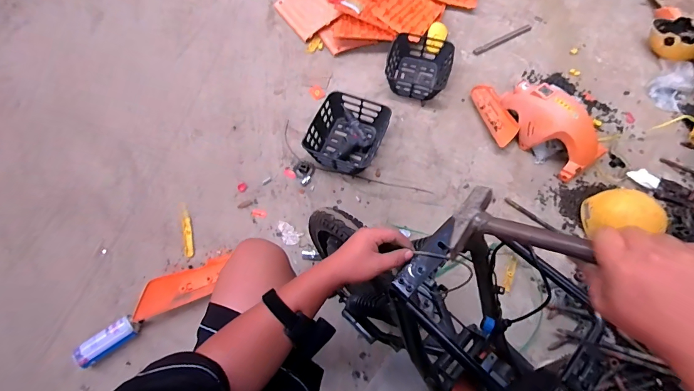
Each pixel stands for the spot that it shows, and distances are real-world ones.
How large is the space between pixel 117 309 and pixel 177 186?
44.9 cm

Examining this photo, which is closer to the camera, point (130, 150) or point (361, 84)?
point (130, 150)

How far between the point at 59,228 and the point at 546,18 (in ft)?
8.501

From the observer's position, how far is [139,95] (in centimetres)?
152.6

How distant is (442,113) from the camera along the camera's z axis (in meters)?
1.612

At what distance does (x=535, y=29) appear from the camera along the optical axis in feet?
6.563

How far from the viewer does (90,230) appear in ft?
3.981

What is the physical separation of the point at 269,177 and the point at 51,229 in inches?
29.14

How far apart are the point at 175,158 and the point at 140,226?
288mm

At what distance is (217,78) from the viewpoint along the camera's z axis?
63.36 inches

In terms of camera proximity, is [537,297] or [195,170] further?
[195,170]

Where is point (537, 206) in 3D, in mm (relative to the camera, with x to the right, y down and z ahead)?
(752, 43, 1393)

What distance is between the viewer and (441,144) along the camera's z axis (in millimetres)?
1514

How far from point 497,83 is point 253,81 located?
1.178 metres

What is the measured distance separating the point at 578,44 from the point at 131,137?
2266 mm

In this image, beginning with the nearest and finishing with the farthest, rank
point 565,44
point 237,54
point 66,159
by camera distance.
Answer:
point 66,159, point 237,54, point 565,44

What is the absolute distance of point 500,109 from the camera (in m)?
1.586

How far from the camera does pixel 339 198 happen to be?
4.357ft

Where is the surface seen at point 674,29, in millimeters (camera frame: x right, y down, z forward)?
(1738, -881, 1872)

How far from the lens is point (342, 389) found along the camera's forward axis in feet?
3.367

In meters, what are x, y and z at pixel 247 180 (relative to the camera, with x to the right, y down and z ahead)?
(-0.383, -0.059, 1.354)

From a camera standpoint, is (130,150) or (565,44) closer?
(130,150)

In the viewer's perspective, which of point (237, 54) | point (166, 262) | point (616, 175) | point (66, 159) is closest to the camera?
point (166, 262)
